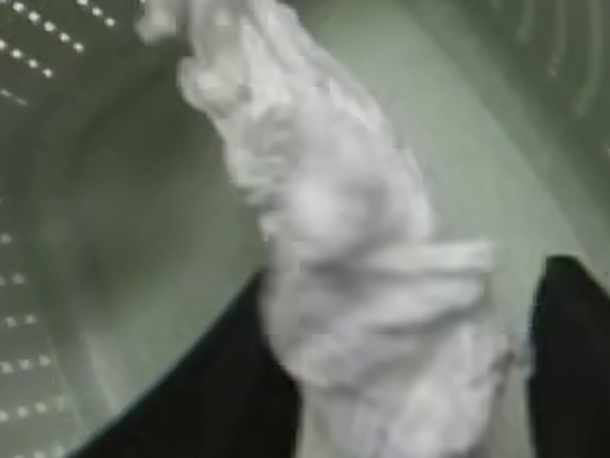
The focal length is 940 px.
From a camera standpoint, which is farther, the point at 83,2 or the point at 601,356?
the point at 83,2

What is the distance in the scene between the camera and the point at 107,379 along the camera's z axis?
11.16 inches

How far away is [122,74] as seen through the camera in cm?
30.4

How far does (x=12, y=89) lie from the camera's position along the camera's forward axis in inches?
11.43

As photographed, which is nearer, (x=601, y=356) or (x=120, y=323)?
(x=601, y=356)

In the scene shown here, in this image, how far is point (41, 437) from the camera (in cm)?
26.7

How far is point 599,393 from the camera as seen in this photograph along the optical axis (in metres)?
0.09

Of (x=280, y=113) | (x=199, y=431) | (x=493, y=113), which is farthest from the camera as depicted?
(x=493, y=113)

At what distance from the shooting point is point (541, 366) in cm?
11.2

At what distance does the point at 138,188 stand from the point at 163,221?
1.4 cm

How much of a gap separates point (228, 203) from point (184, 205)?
0.045ft

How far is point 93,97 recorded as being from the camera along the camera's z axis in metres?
0.30

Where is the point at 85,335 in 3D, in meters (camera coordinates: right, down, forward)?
(-0.062, 0.030, 0.288)

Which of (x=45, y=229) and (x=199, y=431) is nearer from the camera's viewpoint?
(x=199, y=431)

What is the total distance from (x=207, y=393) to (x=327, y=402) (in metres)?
0.03

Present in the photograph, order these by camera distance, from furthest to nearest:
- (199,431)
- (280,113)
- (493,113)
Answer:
(493,113) > (280,113) > (199,431)

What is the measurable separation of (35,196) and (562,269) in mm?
216

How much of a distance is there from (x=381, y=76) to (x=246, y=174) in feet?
0.57

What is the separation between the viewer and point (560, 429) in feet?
0.34

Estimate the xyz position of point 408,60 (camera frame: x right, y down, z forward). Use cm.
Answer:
(3.1, -5.1, 28.2)

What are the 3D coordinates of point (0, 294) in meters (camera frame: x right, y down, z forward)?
(-0.083, 0.017, 0.280)

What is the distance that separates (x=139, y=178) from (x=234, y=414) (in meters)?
0.22

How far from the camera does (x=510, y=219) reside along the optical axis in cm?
26.2
